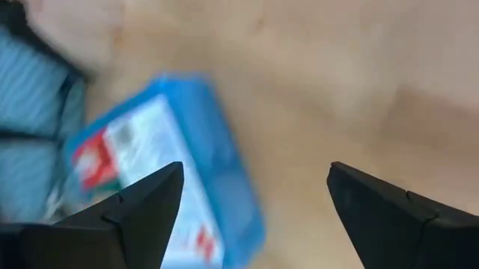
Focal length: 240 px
from the fingertips, is the box at pixel column 216, row 149 under 4 centimeters away
no

